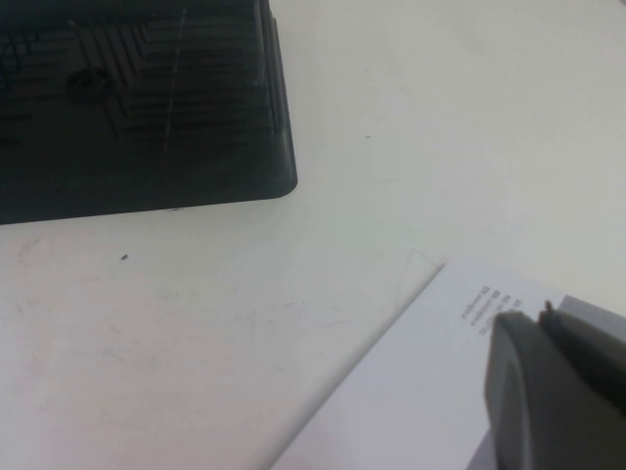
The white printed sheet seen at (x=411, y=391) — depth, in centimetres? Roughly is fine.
approximately 25cm
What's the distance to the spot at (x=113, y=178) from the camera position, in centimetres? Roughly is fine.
approximately 35cm
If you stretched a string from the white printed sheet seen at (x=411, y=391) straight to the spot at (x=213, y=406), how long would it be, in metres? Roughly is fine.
approximately 0.08m
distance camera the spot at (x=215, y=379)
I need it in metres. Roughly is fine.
approximately 0.27m
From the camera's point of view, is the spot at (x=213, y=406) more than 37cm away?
no
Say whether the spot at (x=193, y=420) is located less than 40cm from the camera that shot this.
yes
